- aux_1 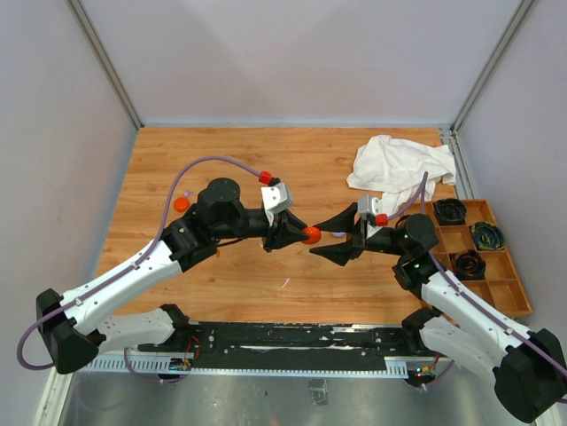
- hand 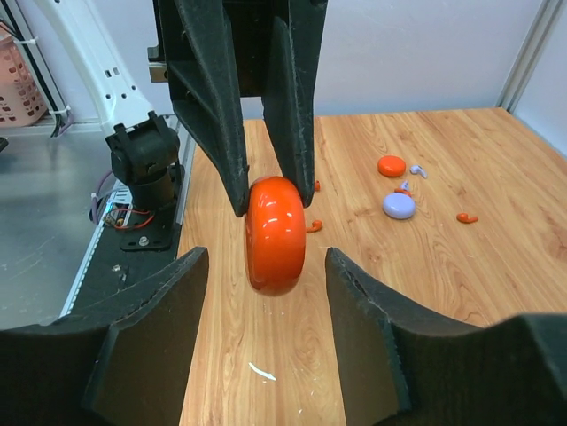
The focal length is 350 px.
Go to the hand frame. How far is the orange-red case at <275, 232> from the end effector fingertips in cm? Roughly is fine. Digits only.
3
